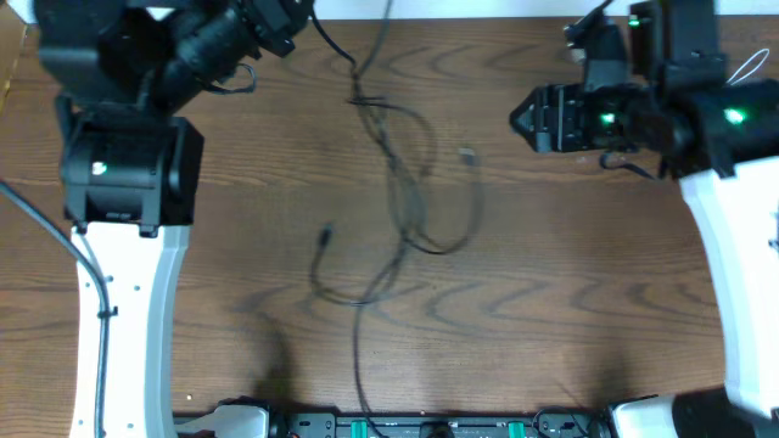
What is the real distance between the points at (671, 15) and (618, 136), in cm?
11.8
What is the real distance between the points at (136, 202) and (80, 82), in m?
0.082
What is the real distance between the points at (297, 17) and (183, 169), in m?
0.147
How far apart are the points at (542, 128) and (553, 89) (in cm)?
3.9
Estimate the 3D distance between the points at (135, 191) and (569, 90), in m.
0.398
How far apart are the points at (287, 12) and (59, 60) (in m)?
0.168
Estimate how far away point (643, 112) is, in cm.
48.0
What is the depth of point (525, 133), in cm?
60.6
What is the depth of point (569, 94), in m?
0.541
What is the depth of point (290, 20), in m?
0.425
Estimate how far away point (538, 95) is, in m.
0.560
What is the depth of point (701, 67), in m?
0.438
